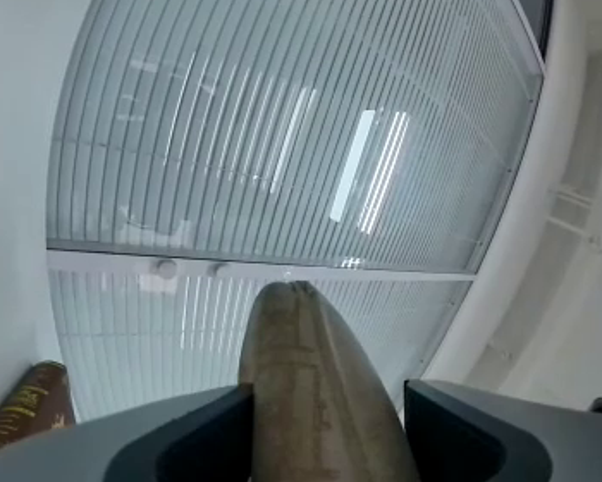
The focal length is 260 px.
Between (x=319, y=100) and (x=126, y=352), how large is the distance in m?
0.621

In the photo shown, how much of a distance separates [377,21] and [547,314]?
2243mm

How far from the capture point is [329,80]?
45.8cm

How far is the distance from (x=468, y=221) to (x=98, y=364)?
1.265m

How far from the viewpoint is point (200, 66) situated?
35.3cm

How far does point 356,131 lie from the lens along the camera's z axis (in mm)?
533

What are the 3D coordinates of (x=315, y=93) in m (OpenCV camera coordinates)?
(0.023, -0.278, 0.457)

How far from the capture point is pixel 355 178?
22.81 inches

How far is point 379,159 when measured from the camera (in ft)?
1.941

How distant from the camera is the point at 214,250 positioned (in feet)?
1.562

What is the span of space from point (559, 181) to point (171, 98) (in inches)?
97.37

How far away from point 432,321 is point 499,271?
1.934 ft

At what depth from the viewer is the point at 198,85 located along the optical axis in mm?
364

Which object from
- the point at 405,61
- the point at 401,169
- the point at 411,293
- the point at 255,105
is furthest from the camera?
the point at 411,293

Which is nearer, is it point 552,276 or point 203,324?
point 203,324

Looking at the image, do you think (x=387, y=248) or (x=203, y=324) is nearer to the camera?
(x=203, y=324)

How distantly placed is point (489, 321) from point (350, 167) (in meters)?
1.791

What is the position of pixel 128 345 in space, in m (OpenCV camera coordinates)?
(-0.350, 0.201, 0.454)

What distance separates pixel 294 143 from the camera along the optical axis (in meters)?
0.480

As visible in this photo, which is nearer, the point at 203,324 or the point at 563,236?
the point at 203,324

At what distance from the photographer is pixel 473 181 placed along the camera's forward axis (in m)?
0.856

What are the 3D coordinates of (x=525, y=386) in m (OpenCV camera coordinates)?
(1.797, 1.171, 1.456)

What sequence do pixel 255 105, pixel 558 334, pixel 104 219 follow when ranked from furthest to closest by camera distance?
pixel 558 334, pixel 255 105, pixel 104 219
